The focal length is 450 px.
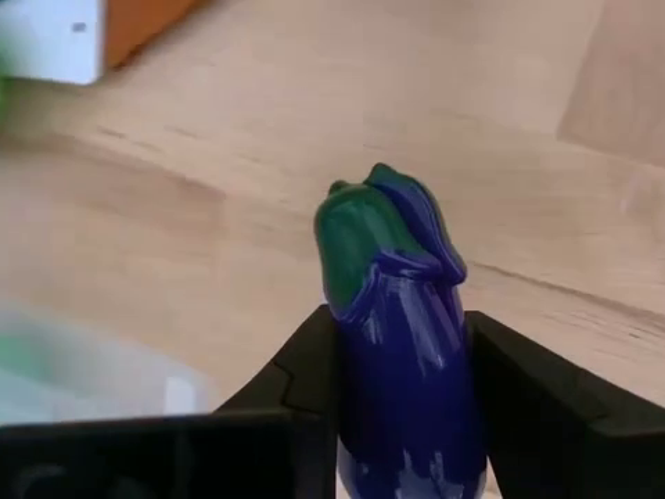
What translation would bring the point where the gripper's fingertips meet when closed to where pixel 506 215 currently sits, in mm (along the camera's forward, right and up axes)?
(41, 42, 31)

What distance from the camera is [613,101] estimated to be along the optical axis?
134 millimetres

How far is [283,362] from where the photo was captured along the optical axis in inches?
2.99

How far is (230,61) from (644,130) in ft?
0.45

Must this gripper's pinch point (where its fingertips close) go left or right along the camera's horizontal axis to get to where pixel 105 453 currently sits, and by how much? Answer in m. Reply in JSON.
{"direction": "left", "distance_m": 0.035}

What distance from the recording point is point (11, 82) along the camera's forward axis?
0.17 metres

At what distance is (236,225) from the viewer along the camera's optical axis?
170 millimetres

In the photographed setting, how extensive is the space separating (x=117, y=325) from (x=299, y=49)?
0.13 meters

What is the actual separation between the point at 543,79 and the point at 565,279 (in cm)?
6.7

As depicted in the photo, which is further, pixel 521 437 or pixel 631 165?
pixel 631 165

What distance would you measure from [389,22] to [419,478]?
0.13 meters

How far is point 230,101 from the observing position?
0.522 feet

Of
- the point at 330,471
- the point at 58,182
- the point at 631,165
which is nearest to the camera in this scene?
the point at 330,471

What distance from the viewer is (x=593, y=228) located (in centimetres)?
14.4

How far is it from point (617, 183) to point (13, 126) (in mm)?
221

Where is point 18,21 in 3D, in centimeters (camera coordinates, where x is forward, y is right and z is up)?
(16.3, -10.9, 8.0)

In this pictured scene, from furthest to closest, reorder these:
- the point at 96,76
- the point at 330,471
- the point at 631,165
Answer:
the point at 96,76, the point at 631,165, the point at 330,471

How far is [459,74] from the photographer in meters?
0.14

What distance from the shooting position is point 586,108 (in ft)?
0.45

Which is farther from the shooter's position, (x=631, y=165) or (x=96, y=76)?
(x=96, y=76)

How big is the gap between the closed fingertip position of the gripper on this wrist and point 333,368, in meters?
0.04

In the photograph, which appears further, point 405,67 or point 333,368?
point 405,67

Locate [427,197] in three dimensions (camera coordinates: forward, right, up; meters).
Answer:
(0.093, 0.020, 0.011)

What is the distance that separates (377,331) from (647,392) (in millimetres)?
134

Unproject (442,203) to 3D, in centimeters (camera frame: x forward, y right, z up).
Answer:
(15.3, 3.8, 1.6)

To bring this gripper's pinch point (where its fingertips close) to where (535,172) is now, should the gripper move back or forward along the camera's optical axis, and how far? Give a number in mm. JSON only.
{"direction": "forward", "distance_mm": 36}

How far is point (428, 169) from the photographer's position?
151 mm
